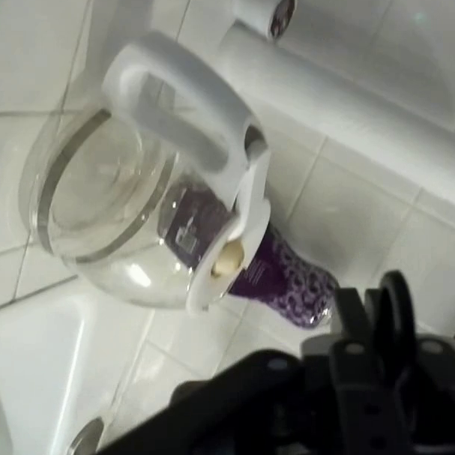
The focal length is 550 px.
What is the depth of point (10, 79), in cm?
32.4
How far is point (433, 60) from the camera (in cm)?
50.8
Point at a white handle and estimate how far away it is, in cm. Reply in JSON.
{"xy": [151, 56], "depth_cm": 34.2}
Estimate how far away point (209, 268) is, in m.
0.392
